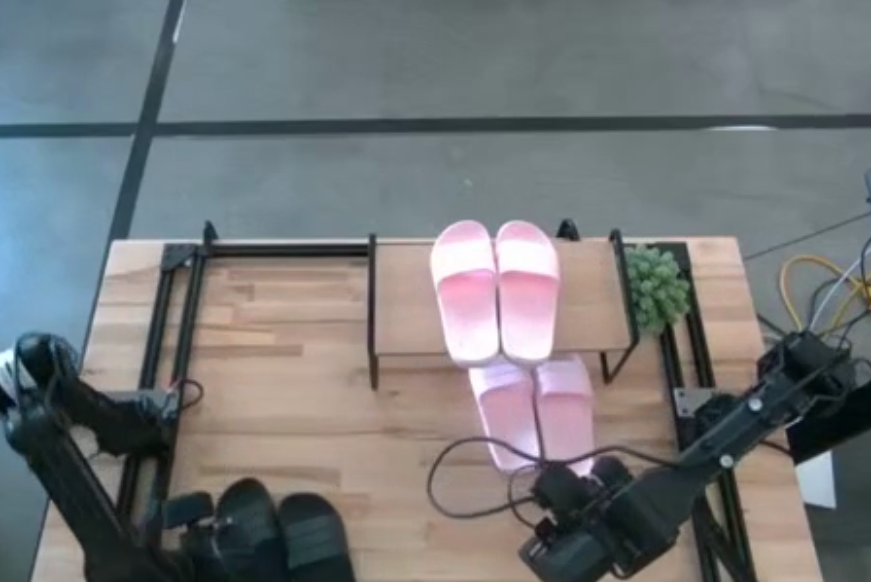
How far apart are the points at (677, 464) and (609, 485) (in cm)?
18.4
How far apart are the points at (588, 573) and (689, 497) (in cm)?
13.3
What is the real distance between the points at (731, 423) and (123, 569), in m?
0.637
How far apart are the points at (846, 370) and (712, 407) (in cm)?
25.5
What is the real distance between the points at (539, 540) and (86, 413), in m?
0.596
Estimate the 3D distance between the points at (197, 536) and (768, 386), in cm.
70.9
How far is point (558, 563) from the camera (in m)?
0.660
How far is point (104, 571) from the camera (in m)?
0.632
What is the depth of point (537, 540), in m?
0.770
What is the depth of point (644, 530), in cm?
61.6
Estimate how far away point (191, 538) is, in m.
0.820
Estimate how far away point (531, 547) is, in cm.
76.5
